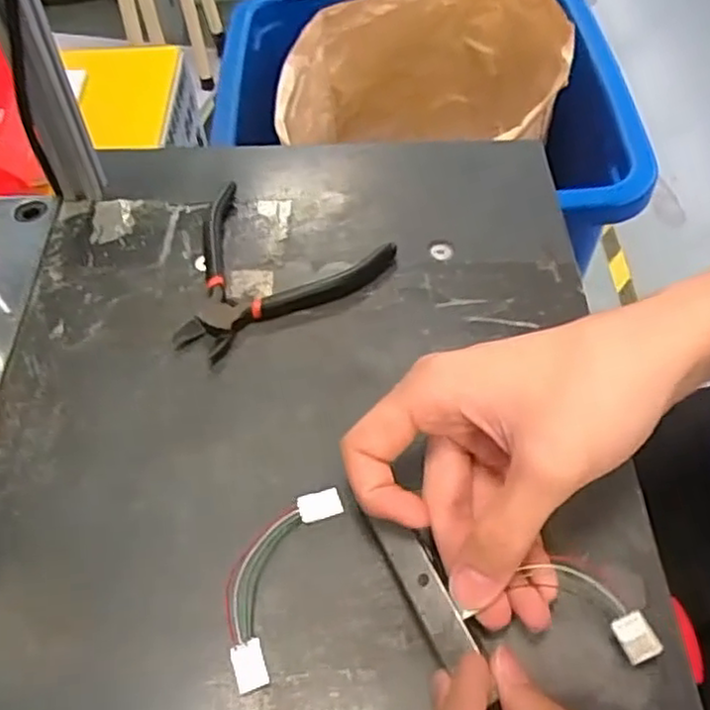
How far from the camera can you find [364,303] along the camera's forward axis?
37.4 cm

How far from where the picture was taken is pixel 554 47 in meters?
0.802

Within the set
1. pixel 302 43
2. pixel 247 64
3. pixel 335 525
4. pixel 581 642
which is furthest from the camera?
pixel 247 64

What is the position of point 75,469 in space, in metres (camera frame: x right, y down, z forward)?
(-0.124, 0.051, 0.313)

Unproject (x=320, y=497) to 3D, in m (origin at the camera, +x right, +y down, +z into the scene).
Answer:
(-0.015, 0.062, 0.303)

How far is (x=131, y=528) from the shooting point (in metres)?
0.297

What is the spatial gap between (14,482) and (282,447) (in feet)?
0.388

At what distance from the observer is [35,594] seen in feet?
0.927

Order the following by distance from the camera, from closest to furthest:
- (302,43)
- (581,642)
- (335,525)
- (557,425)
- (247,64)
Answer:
(557,425), (581,642), (335,525), (302,43), (247,64)

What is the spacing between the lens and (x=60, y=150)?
1.322 feet

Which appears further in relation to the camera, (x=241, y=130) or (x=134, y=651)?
(x=241, y=130)

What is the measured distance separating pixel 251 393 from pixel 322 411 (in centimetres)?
3.6

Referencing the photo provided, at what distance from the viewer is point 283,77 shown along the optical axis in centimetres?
77.6

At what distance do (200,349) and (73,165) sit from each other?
14.7 cm

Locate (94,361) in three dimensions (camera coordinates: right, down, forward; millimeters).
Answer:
(-128, 4, 350)

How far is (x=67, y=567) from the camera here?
28.8 centimetres

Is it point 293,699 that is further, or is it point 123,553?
point 123,553

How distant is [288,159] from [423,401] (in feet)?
0.780

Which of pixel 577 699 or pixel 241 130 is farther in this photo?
pixel 241 130

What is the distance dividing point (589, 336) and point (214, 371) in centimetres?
18.0

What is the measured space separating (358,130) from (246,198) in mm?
606

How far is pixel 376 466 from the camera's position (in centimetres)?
27.2

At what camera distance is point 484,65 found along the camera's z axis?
958 millimetres
